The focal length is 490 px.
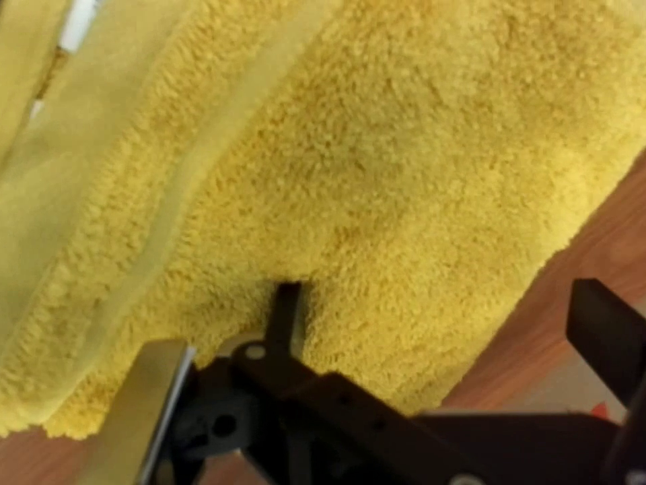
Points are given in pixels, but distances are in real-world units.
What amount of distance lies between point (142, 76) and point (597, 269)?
19.1 cm

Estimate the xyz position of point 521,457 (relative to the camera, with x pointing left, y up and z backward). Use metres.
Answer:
(-0.033, -0.036, -0.080)

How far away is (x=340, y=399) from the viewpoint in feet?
0.29

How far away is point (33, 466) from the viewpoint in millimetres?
180

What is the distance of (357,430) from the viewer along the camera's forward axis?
3.17 inches

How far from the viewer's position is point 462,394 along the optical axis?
0.22m

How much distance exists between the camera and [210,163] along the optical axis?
11.8 centimetres

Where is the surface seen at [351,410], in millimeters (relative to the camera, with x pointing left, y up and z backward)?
(-5, -29, -86)

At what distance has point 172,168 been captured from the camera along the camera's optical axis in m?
0.12

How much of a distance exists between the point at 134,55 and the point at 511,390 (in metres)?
0.20

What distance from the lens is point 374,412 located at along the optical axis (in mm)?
85

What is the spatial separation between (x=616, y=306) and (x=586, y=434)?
0.194 ft

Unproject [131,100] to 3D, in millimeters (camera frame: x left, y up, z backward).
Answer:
(42, 31, -111)

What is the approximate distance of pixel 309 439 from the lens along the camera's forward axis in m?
0.09

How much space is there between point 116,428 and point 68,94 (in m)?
0.07

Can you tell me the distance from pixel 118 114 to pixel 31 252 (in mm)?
40

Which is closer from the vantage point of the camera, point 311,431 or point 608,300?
point 311,431

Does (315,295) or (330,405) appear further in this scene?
(315,295)

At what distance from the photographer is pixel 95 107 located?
11.4cm

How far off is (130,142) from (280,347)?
5.7cm

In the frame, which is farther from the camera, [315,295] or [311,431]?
[315,295]
